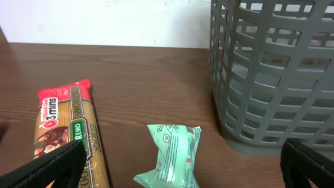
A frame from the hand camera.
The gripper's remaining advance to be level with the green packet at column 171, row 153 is 93 mm.
